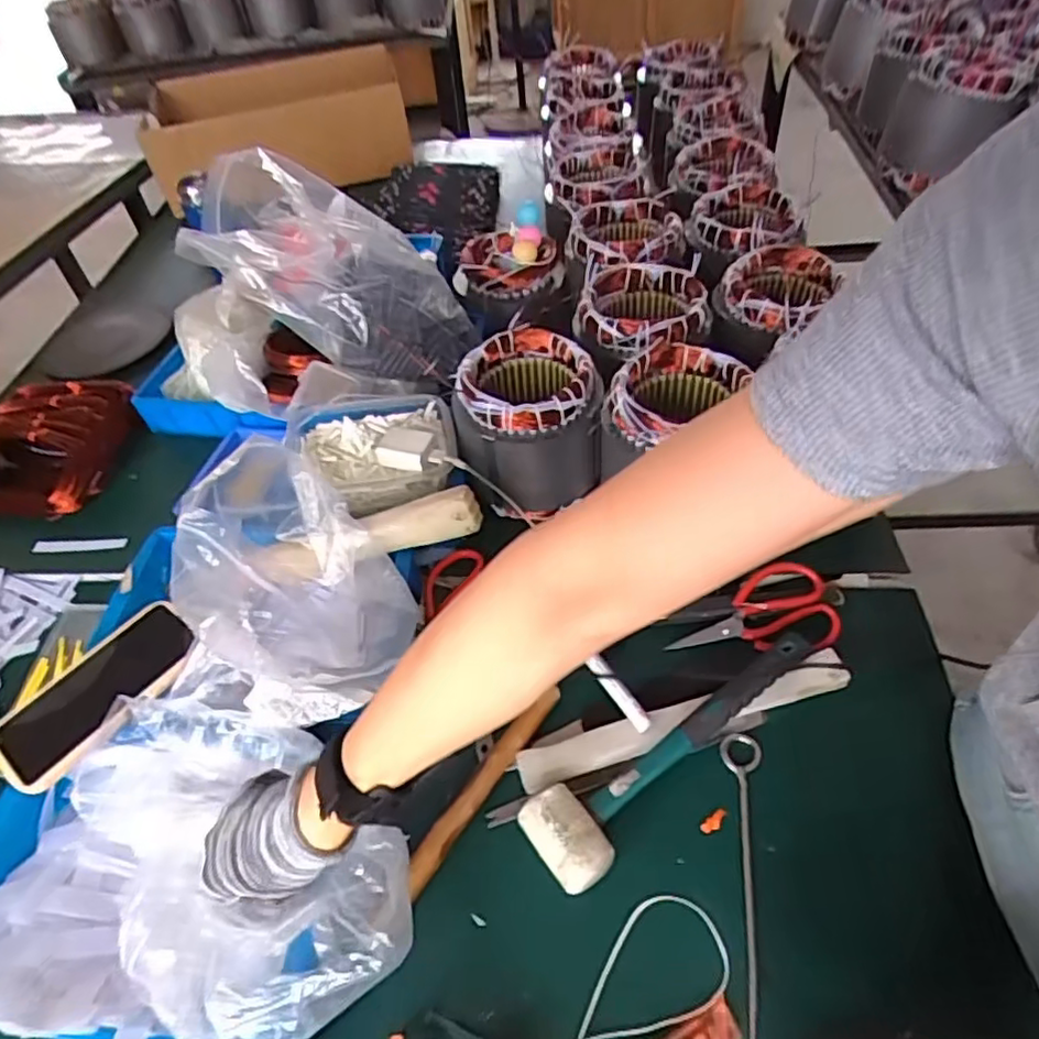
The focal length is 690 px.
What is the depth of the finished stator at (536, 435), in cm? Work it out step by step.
Endpoints: (525, 325), (525, 519)
Real size: about 21.4 cm
Apparent size = 519 - 325 = 194 px
Distance = focal length * real size / apparent size = 690 * 21.4 / 194 = 76.1 cm
